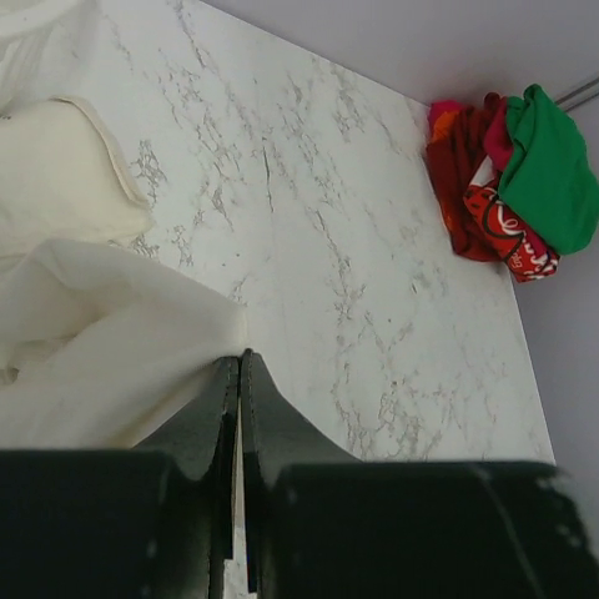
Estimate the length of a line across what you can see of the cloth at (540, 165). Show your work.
Actual size ≈ 24.7 cm
Edge pixels: (516, 97), (572, 252)
Apparent size = √((572 − 516)² + (252 − 97)²) = 165 px
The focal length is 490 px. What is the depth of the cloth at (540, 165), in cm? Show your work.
Distance = focal length × actual size / apparent size = 490 × 24.7 / 165 = 73.4 cm
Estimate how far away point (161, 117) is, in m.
0.512
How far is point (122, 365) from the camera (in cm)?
17.5
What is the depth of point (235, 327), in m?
0.156
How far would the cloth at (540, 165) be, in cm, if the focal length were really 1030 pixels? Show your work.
Distance = focal length × actual size / apparent size = 1030 × 24.7 / 165 = 154.2 cm
